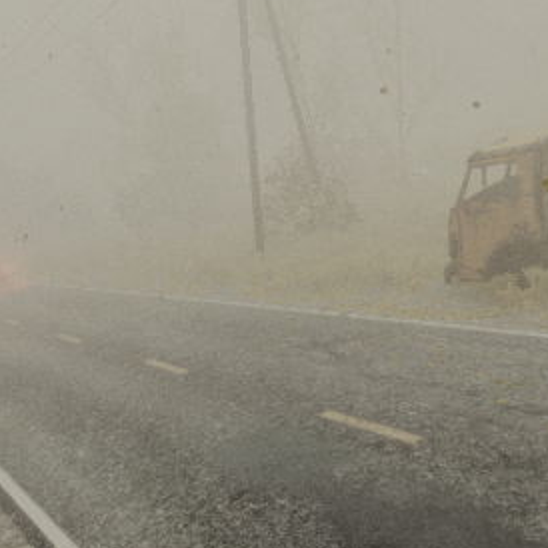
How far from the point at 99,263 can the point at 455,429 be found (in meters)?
24.0

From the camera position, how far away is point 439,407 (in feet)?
25.7

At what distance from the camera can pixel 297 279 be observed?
678 inches

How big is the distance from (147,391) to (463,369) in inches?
193

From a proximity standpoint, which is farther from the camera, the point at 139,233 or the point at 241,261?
the point at 139,233

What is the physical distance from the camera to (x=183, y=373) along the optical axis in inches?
432

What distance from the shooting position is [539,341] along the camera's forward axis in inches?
379

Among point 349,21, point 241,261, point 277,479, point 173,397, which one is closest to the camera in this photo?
point 277,479

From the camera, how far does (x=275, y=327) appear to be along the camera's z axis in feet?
42.4

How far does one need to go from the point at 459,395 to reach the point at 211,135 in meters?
31.2

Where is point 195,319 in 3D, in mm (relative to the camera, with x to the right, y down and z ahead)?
(-1869, 1092, 14929)

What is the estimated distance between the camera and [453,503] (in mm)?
5767

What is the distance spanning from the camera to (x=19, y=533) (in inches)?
273

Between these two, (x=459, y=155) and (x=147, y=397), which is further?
(x=459, y=155)

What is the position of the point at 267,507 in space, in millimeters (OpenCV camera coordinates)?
(-62, 2372, 6242)

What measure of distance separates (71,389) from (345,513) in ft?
23.3

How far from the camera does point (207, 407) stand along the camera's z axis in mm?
9199

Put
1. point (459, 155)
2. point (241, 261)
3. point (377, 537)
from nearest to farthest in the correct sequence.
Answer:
1. point (377, 537)
2. point (241, 261)
3. point (459, 155)

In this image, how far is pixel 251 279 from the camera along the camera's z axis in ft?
61.8

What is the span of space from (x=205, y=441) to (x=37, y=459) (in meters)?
2.67

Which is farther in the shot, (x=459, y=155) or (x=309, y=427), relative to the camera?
(x=459, y=155)

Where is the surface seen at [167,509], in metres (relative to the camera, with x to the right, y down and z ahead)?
(-1.16, 2.56, 6.58)
